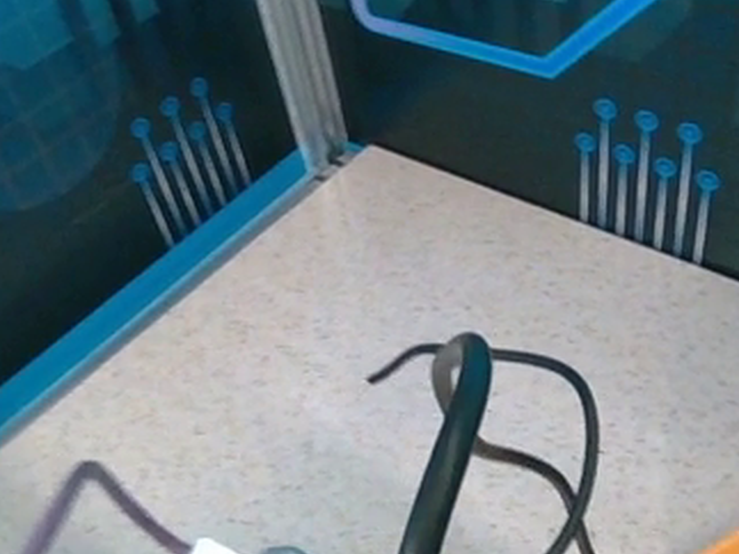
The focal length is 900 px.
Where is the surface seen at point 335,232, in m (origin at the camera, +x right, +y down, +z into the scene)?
(-0.033, -0.043, 0.863)

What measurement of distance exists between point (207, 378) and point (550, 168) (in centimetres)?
35.4

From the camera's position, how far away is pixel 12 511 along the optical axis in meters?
0.688

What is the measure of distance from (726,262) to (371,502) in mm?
352

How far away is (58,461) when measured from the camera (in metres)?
0.719

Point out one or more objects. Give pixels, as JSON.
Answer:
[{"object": "black cable", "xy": [447, 454]}]

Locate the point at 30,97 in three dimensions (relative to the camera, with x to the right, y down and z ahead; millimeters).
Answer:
(-274, -146, 730)

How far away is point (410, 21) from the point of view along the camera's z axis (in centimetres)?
81.3

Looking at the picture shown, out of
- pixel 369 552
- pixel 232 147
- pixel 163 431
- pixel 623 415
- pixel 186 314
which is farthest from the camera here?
pixel 232 147

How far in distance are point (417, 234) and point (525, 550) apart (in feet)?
1.107

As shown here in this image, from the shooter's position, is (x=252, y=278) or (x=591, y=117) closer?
(x=591, y=117)

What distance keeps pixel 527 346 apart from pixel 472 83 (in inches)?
9.80

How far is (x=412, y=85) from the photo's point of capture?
0.865m

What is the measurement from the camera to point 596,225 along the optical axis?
31.81 inches

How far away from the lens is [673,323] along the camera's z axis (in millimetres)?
710

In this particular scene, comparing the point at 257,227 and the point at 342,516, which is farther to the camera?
the point at 257,227

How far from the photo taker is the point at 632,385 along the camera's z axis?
67.3cm

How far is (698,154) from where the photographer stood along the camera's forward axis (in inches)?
27.09
